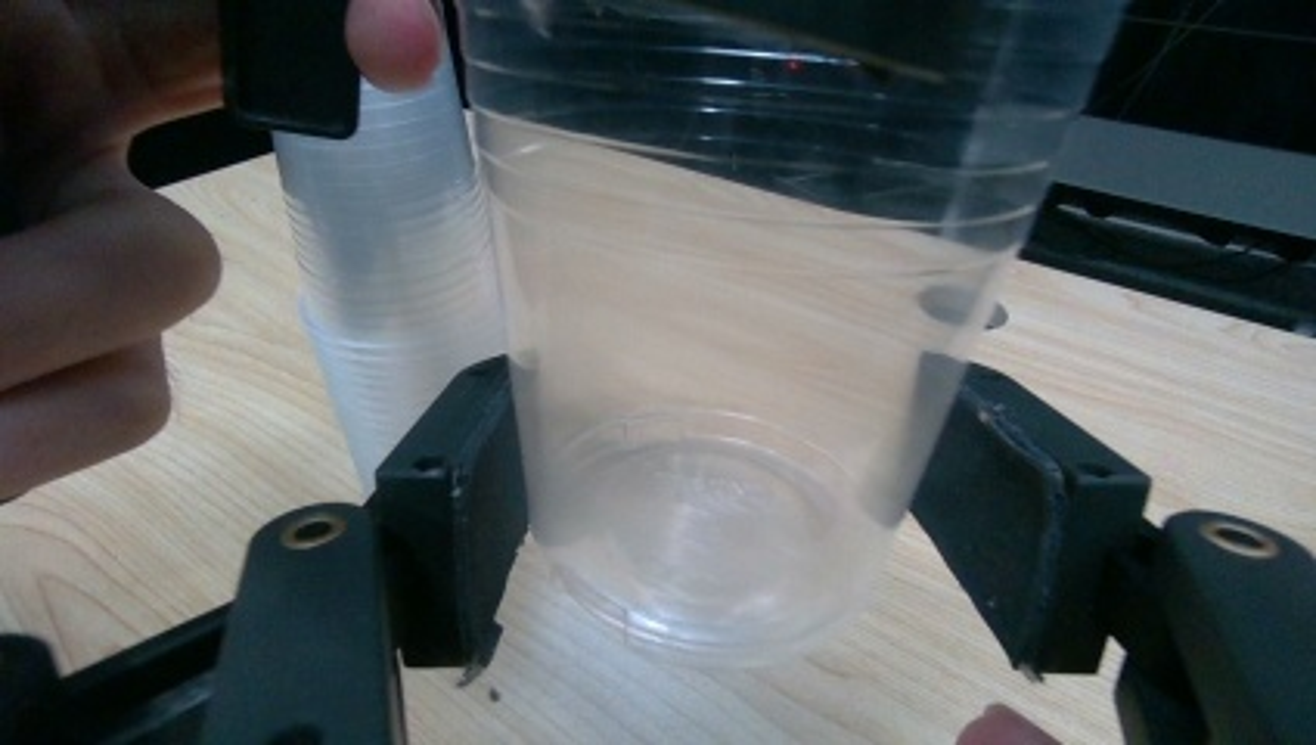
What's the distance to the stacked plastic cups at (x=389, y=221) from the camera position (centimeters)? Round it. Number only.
19
